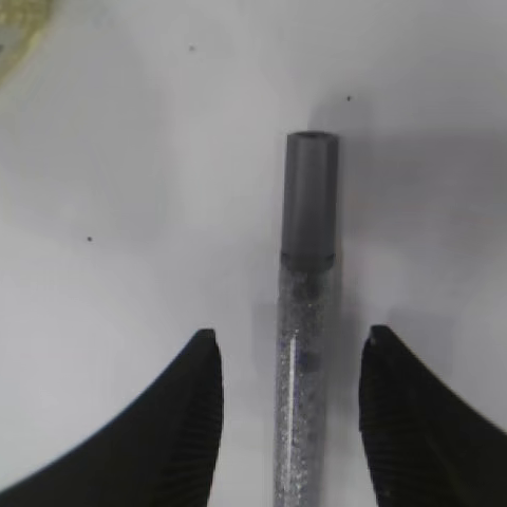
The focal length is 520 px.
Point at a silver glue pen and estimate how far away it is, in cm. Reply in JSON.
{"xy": [310, 192], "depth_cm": 11.8}
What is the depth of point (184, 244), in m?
0.140
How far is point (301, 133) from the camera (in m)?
0.120
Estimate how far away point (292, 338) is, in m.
0.129
